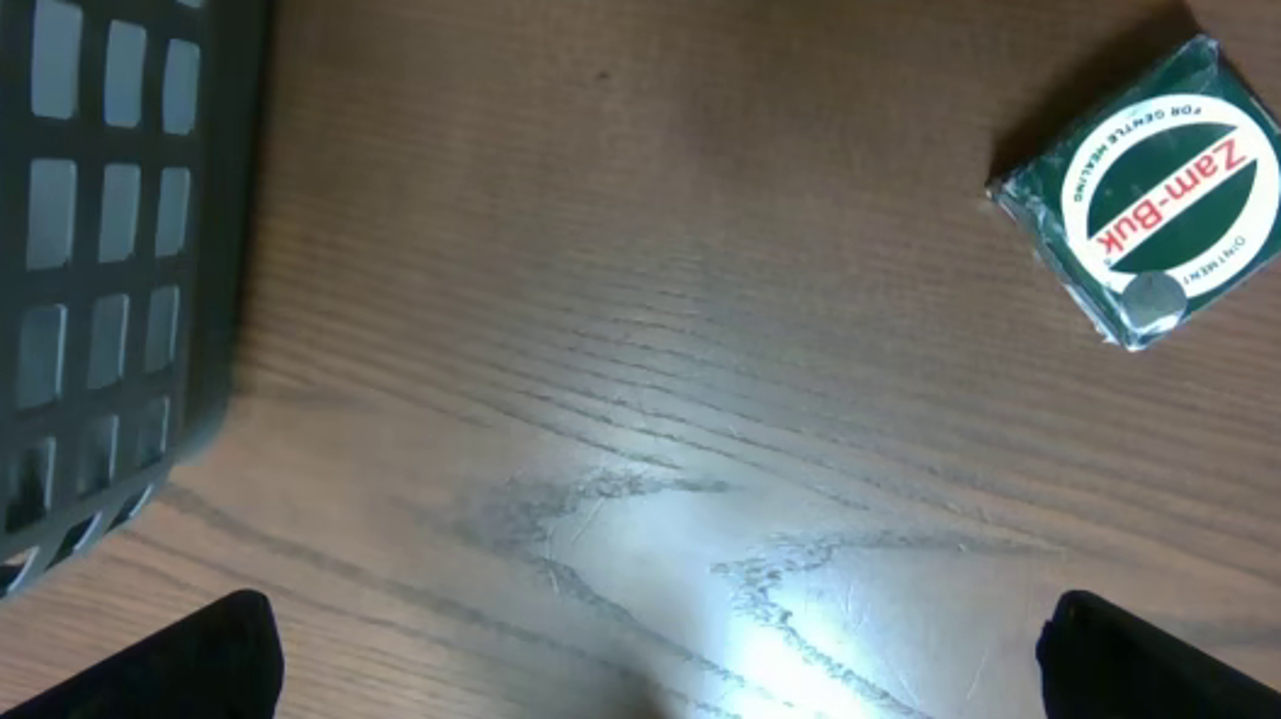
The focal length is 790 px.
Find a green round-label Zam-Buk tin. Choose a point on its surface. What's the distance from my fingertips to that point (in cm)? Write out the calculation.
Where the fingertips would meet: pixel (643, 640), depth ≈ 9.5 cm
Green round-label Zam-Buk tin: pixel (1172, 193), depth ≈ 21.5 cm
Ahead = object depth - fingertip depth = 21.5 - 9.5 = 12.0 cm
Right of the fingertips ≈ 14.4 cm
Down from the fingertips ≈ -8.0 cm
Total distance = √(ahead² + right² + down²) = √(12.0² + 14.4² + (-8.0)²) = 20.4 cm
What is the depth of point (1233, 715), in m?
0.07
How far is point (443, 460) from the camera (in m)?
0.29
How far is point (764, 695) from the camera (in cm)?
28.9
